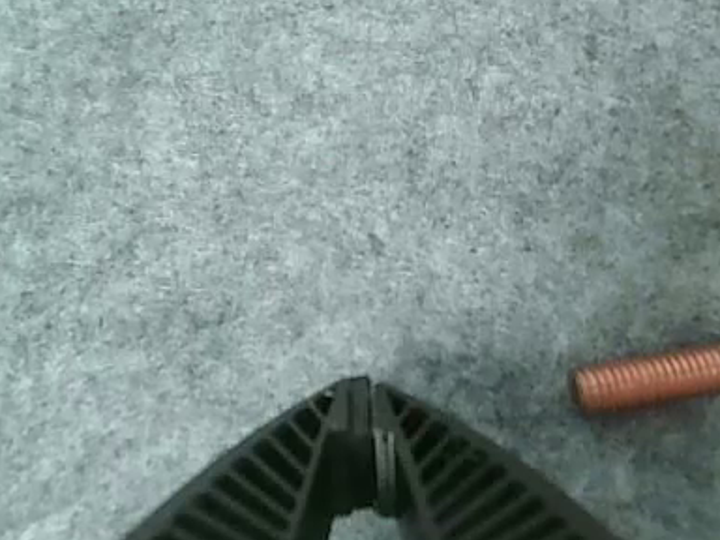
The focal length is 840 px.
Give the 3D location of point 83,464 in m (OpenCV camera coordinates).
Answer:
(-0.050, 0.035, 0.158)

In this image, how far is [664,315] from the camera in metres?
0.160

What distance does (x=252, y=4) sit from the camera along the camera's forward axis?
18.6 cm

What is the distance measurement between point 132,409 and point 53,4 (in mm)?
90

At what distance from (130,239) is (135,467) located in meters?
0.044

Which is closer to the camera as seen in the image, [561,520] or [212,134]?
[561,520]

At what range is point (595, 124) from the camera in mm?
173

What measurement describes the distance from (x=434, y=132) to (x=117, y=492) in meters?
0.092

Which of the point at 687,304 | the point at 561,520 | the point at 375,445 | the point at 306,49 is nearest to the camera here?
the point at 561,520

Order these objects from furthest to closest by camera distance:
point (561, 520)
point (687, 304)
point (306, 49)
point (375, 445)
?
point (306, 49) → point (687, 304) → point (375, 445) → point (561, 520)

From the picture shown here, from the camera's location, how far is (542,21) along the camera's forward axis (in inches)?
7.15

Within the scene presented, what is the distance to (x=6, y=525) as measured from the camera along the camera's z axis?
15.5 centimetres

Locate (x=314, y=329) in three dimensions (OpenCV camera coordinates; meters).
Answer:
(-0.009, 0.011, 0.163)

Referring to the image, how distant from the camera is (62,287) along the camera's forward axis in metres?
0.169

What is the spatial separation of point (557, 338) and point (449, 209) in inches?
1.32

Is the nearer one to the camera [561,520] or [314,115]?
[561,520]

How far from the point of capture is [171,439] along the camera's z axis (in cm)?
15.8

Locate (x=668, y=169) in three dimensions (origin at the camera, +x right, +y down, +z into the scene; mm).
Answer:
(63, -21, 169)

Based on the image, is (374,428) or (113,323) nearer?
(374,428)

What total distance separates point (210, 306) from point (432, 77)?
6.6 centimetres

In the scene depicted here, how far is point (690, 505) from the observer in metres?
0.149

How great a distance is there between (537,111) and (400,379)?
63 mm

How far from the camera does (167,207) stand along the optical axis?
172mm
